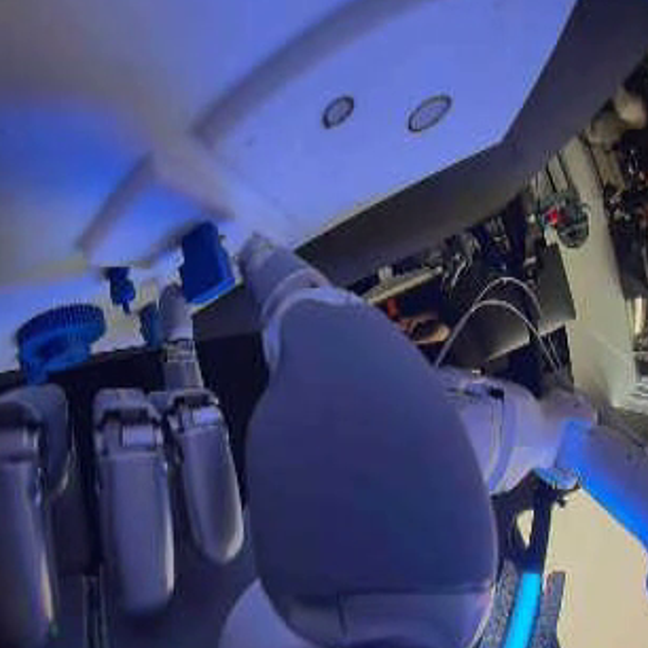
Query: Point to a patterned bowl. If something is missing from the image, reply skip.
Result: skip
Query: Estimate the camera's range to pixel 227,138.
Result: Looks like 8.3 centimeters.
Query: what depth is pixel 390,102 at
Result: Maybe 10.2 centimeters.
